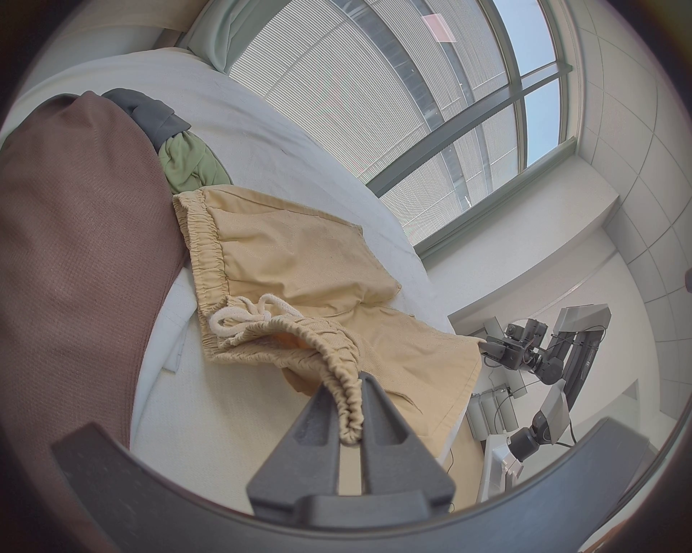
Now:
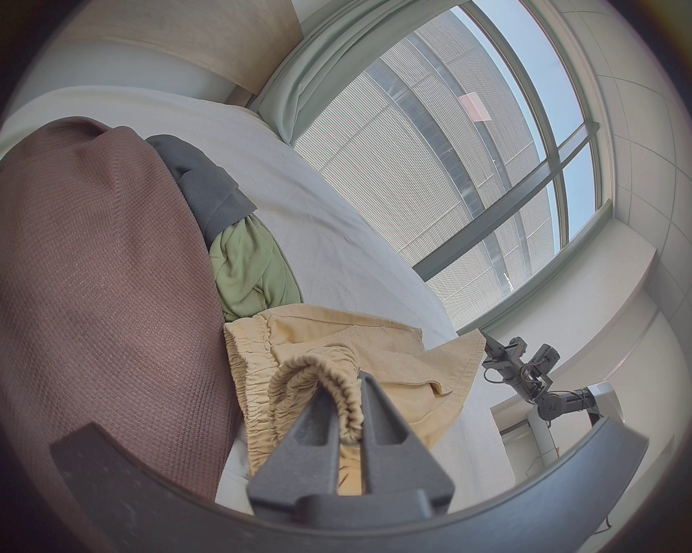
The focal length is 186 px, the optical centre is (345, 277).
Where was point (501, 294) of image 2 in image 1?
[460, 211]
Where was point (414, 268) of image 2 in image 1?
[367, 185]
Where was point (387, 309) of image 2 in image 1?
[325, 207]
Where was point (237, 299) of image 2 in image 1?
[180, 182]
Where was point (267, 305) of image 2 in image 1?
[202, 184]
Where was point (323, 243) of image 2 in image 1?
[257, 152]
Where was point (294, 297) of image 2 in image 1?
[224, 179]
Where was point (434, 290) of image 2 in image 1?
[392, 209]
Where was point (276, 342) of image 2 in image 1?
[211, 205]
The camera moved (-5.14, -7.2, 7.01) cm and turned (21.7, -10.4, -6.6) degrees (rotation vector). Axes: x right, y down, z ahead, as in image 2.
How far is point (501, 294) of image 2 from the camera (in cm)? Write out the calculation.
Same point in image 1: (460, 211)
Lens distortion: too large to triangulate
Depth by eye ≈ 163.9 cm
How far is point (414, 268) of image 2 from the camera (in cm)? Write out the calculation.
Same point in image 1: (367, 185)
Lens distortion: small
With the camera's turn undone = (367, 185) rotated by (-21.7, 10.4, 6.6) degrees = (405, 265)
Shift in x = 405 − 414 = -9 px, too small to triangulate
Depth by eye ≈ 149.3 cm
